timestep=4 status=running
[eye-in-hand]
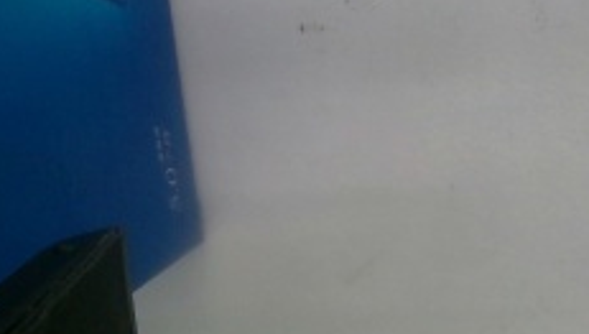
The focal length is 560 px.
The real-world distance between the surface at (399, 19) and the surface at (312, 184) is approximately 8 centimetres.
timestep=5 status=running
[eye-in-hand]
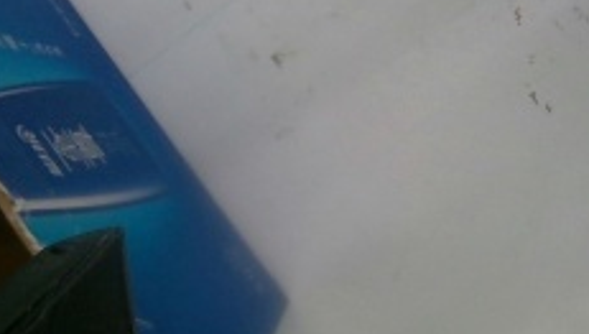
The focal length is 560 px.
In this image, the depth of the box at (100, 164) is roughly 24 centimetres.
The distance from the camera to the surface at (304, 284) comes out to 33 centimetres.
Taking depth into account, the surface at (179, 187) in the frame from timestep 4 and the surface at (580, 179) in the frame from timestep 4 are 16 centimetres apart.
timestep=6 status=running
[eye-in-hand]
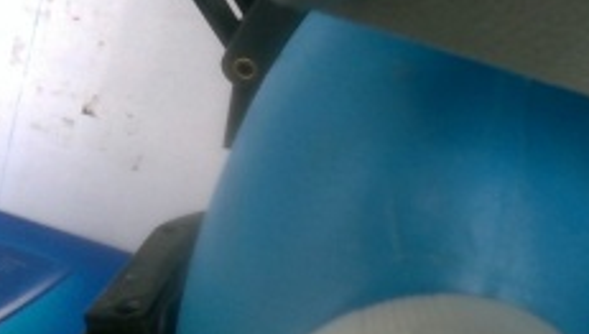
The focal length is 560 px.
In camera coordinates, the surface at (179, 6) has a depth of 32 centimetres.
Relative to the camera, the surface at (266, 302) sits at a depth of 7 centimetres.
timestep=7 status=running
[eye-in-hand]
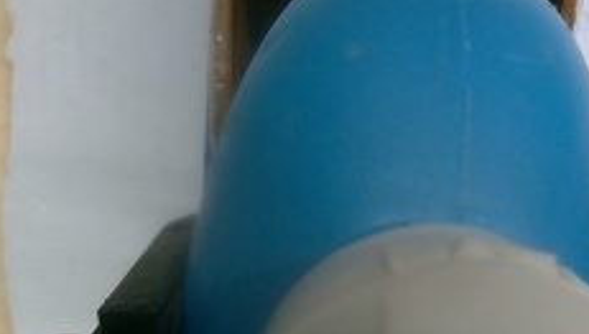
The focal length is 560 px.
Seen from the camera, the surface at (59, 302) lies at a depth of 34 centimetres.
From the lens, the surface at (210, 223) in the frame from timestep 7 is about 9 centimetres away.
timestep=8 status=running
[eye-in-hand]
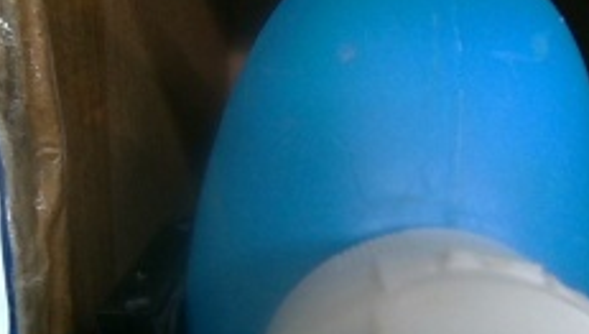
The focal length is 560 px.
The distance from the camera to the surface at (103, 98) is 8 centimetres.
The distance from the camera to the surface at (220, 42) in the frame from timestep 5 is 32 centimetres.
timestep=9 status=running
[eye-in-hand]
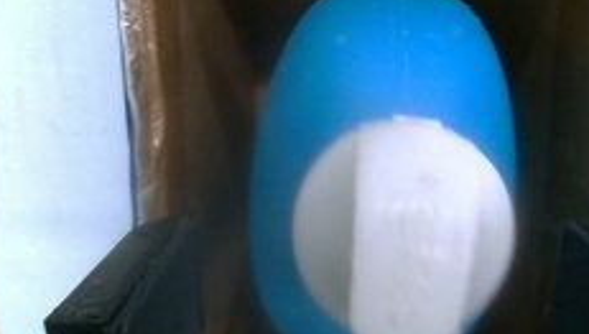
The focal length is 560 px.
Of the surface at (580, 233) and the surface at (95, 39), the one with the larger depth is the surface at (95, 39).
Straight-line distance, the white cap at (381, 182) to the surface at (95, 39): 24 centimetres.
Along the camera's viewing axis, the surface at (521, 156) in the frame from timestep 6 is 7 centimetres out.
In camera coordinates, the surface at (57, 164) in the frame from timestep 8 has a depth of 6 centimetres.
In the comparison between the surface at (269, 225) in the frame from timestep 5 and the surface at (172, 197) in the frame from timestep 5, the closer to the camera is the surface at (172, 197) in the frame from timestep 5.
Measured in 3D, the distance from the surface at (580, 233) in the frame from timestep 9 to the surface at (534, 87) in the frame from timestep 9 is 7 centimetres.
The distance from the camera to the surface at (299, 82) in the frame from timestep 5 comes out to 32 centimetres.
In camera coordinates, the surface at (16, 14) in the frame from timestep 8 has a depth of 7 centimetres.
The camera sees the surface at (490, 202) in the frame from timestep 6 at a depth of 7 centimetres.
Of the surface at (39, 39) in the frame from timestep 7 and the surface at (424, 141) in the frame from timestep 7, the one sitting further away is the surface at (39, 39) in the frame from timestep 7.
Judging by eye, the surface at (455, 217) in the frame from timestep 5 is 32 centimetres from the camera.
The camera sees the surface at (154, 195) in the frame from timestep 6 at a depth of 35 centimetres.
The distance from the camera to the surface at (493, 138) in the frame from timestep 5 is 31 centimetres.
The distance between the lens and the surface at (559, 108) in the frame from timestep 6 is 7 centimetres.
